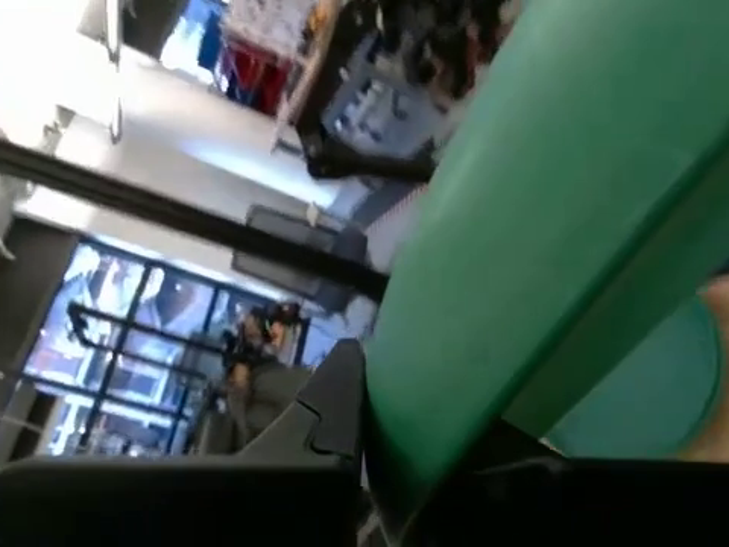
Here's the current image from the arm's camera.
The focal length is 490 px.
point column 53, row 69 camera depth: 237.5 cm.
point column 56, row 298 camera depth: 307.7 cm.
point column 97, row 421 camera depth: 301.0 cm.
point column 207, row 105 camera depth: 287.4 cm.
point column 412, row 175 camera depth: 80.8 cm.
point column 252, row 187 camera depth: 328.9 cm.
